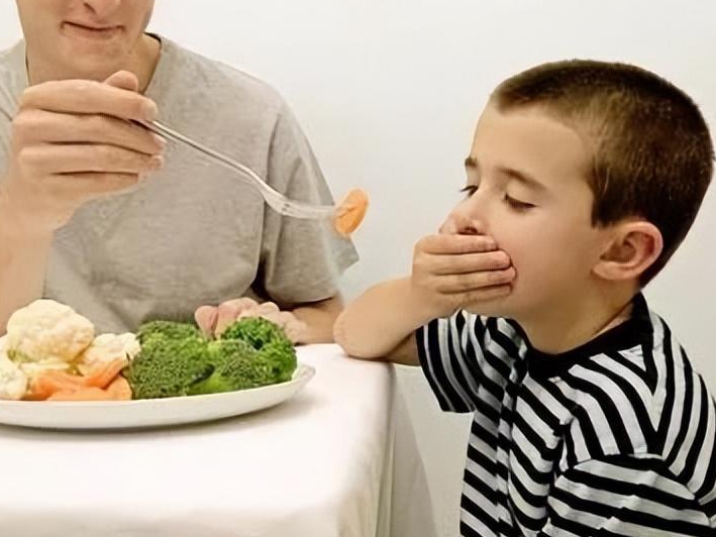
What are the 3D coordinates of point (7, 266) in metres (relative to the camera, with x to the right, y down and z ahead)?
(-0.33, 0.00, 1.01)

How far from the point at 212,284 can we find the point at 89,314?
14 cm

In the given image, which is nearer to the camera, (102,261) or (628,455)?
(628,455)

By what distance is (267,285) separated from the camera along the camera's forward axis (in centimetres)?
129

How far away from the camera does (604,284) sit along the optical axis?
3.00 feet

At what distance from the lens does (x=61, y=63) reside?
3.92 feet

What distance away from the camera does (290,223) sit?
1274mm

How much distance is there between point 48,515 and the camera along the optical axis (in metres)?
0.62

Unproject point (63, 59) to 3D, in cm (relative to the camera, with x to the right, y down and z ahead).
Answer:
(-32, -23, 119)

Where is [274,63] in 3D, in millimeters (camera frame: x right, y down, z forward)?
(-116, -284, 1500)

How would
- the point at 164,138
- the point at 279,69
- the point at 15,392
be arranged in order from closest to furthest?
the point at 15,392 < the point at 164,138 < the point at 279,69

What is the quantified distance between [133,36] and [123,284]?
0.89 ft

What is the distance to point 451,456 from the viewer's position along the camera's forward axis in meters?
1.53

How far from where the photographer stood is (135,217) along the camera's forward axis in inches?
47.4

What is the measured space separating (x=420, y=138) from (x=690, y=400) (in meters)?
0.73

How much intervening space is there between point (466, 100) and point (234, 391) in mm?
800

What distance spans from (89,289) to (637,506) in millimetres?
677

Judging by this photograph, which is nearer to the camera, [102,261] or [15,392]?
[15,392]

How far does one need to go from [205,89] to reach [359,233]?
35 centimetres

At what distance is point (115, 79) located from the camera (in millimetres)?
810

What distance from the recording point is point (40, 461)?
2.24ft

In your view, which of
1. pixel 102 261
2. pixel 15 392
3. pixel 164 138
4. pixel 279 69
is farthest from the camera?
pixel 279 69

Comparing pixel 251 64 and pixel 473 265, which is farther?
pixel 251 64
